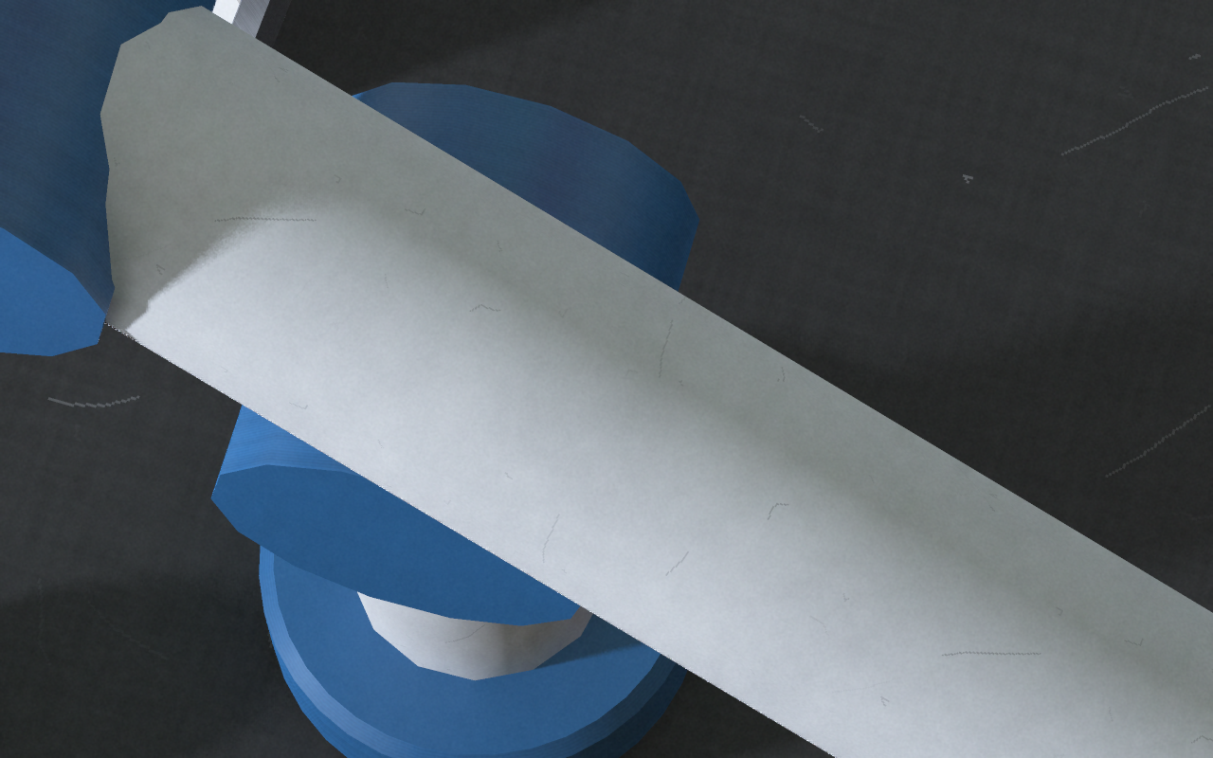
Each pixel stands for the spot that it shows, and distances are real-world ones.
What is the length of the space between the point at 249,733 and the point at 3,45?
1.047 ft

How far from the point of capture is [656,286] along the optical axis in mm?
907

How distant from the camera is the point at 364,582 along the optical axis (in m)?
1.007

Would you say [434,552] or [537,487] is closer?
[537,487]

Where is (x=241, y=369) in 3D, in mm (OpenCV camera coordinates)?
(-74, -2, 892)

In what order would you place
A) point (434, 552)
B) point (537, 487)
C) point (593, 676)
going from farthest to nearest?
point (593, 676), point (434, 552), point (537, 487)

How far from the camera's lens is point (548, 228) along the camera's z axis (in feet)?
2.960

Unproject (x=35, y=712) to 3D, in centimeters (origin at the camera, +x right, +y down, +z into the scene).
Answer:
(-14.8, 8.7, 114.4)

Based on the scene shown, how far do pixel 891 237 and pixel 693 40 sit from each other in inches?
3.13

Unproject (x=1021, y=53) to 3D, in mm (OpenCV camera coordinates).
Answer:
(114, -89, 1208)

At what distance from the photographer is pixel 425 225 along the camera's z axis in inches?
34.84

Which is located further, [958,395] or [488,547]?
[958,395]

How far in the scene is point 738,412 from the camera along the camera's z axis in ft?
2.916

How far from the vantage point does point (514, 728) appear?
3.624ft

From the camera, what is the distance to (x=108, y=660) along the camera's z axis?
3.769 ft

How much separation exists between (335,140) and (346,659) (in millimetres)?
253

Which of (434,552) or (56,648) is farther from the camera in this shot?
(56,648)

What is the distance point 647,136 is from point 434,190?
12.35 inches

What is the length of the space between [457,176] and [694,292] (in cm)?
29.0

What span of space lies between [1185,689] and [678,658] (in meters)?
0.104

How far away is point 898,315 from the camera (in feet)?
3.875

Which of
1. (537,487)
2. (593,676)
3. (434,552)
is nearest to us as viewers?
(537,487)

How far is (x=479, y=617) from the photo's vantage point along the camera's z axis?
1.007 m
